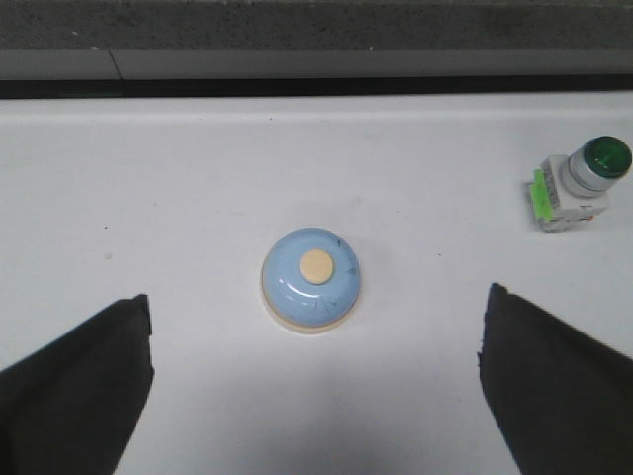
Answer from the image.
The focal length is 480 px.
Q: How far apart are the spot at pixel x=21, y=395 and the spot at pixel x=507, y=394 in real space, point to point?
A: ~81 mm.
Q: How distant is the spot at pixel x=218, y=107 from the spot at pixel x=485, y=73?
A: ~201 mm.
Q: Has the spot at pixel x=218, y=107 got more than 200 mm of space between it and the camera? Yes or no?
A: Yes.
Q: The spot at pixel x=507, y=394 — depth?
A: ~93 mm.
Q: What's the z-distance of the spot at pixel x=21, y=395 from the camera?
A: ~67 mm.
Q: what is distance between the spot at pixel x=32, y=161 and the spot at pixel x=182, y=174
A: ~98 mm.
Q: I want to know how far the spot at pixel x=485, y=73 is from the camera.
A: ~367 mm.
